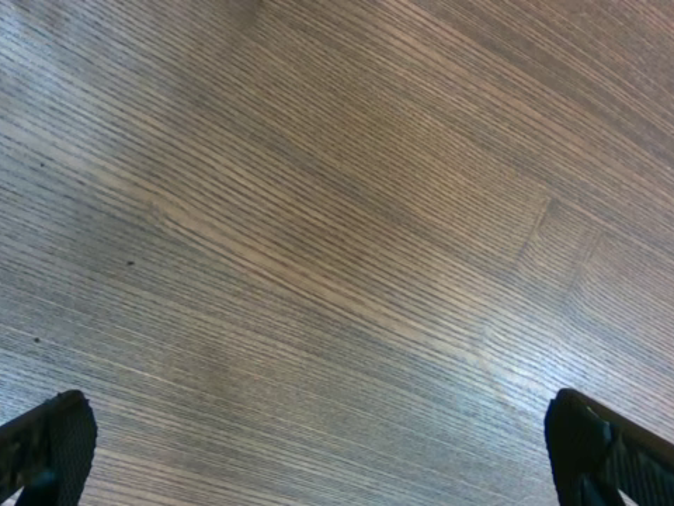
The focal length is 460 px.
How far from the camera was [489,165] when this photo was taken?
22.1 cm

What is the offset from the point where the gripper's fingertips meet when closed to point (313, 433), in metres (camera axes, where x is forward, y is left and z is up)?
(0.113, 0.007, -0.049)

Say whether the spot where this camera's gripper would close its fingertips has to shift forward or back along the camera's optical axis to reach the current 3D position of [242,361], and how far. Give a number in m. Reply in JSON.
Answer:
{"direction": "forward", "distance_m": 0.101}

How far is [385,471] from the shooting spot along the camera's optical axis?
0.720 feet

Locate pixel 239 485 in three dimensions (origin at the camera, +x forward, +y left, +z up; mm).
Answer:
(201, 44, -104)

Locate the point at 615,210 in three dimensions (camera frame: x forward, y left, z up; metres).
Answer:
(0.243, -0.147, 0.023)

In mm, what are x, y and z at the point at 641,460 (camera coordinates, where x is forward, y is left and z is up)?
(69, -46, -31)

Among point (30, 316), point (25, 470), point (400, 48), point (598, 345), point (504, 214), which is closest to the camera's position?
point (25, 470)

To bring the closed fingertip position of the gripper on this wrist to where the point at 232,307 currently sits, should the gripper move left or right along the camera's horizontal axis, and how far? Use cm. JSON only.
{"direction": "left", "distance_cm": 4.1}

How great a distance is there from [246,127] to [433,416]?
16.1cm

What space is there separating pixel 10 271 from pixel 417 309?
0.171 metres

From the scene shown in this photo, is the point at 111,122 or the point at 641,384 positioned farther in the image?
the point at 641,384

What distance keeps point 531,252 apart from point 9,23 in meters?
0.244

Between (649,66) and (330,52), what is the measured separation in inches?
6.82

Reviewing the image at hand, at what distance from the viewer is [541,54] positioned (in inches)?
8.82

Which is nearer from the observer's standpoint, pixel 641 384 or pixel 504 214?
pixel 504 214

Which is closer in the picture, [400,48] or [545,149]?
[400,48]

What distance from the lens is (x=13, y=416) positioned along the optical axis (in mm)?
174

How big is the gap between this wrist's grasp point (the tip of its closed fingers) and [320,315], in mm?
109

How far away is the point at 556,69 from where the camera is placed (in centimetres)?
22.7

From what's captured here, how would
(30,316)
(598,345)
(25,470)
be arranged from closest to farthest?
(25,470) < (30,316) < (598,345)

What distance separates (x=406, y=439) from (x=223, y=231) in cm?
13.2

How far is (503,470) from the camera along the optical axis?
0.238m

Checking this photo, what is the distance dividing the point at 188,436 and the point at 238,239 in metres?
0.087

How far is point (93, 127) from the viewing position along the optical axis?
174mm

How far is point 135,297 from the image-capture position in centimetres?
18.3

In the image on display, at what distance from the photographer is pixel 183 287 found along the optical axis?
0.187m
